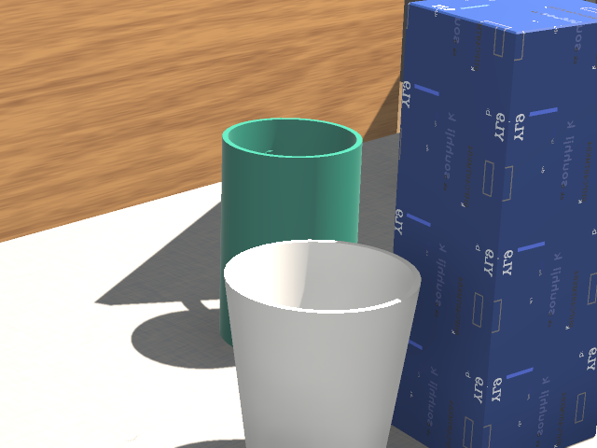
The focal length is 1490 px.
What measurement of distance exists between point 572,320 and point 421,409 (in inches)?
3.28

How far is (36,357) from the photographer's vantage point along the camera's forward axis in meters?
0.790

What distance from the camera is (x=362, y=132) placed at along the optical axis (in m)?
1.496

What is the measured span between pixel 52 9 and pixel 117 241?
0.975ft

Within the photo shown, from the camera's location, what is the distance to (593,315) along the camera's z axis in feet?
2.283

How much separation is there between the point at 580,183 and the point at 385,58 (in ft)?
2.768

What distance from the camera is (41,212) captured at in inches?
48.24

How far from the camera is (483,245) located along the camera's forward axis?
25.61 inches

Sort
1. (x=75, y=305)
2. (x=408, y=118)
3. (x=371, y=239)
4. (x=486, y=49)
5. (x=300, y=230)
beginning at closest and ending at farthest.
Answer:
(x=486, y=49) < (x=408, y=118) < (x=300, y=230) < (x=75, y=305) < (x=371, y=239)

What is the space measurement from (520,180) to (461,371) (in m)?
0.097

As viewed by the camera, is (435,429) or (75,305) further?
(75,305)

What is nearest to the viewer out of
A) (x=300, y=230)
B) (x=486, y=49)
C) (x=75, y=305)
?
(x=486, y=49)

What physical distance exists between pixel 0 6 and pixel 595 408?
0.621 m

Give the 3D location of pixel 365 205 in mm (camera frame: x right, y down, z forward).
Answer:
(47, -13, 1039)

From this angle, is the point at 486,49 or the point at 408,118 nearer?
the point at 486,49

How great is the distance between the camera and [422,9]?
0.656 metres

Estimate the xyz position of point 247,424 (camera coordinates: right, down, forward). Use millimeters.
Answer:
(-23, 89, 662)

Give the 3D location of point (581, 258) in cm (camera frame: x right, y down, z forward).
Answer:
(12.9, 1.6, 67.8)

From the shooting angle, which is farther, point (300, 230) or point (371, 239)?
point (371, 239)

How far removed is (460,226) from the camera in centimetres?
66.1

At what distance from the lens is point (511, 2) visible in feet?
2.200

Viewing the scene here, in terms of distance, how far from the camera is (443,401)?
0.693 m

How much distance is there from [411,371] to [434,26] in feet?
0.546
